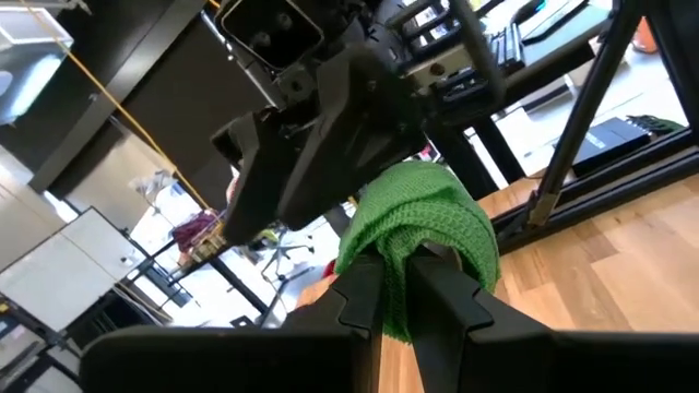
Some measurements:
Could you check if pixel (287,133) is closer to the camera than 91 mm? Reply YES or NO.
NO.
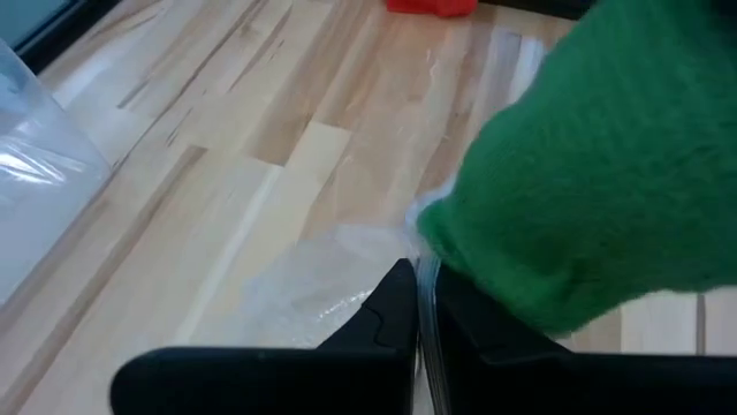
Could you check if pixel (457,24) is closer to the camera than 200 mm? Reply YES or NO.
NO.
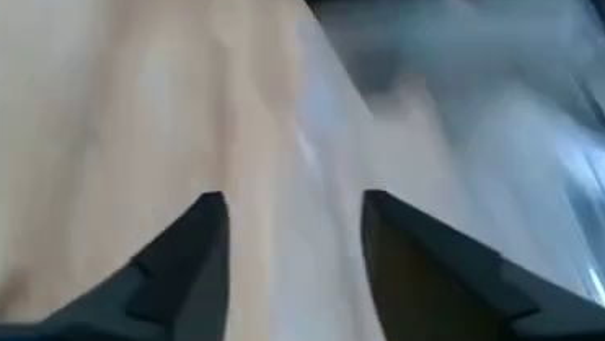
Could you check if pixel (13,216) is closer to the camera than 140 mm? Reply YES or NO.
NO.
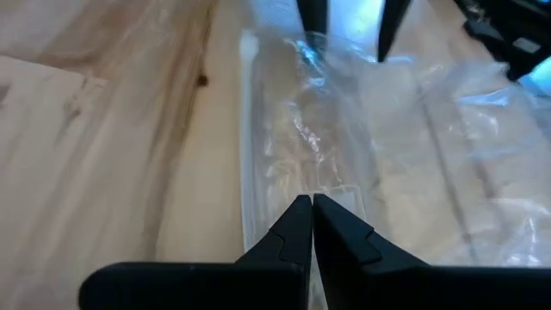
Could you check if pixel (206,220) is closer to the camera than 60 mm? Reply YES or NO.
NO.
